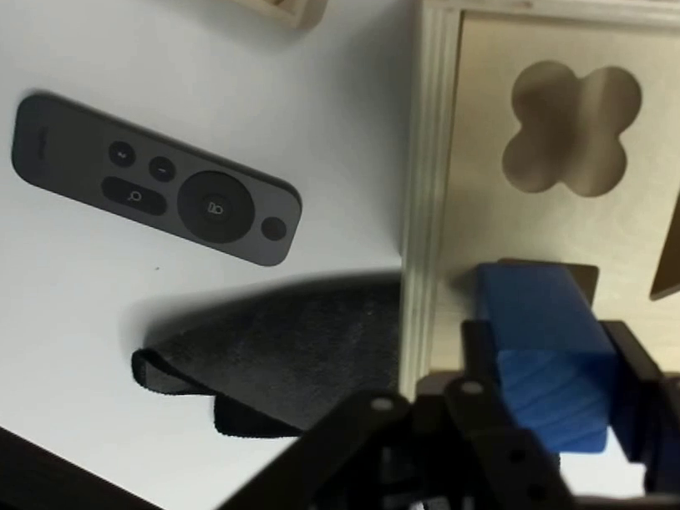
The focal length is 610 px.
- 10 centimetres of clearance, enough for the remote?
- yes
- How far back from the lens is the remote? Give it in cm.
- About 30.2 centimetres from the camera.
